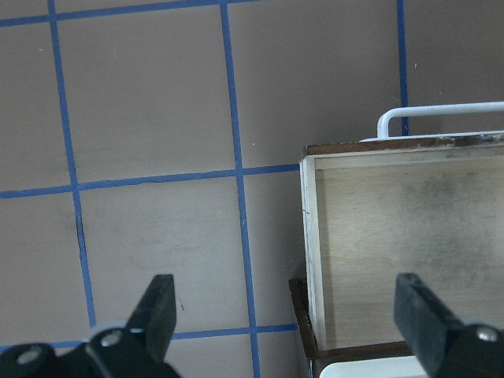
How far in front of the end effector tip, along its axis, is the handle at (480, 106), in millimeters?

~238 mm

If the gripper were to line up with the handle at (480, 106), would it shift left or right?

right

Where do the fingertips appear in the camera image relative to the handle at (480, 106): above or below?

below

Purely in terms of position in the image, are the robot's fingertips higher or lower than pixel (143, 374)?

higher

